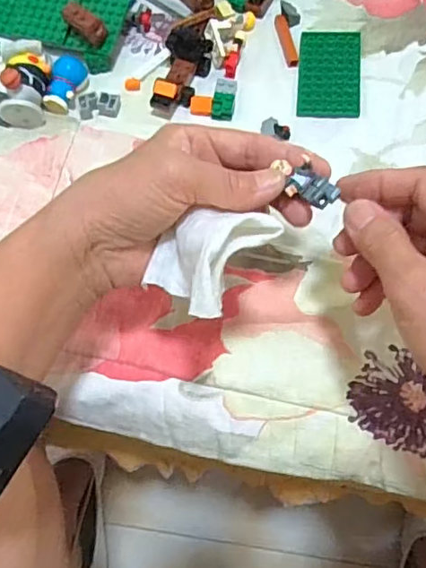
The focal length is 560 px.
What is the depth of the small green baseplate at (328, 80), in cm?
44.3
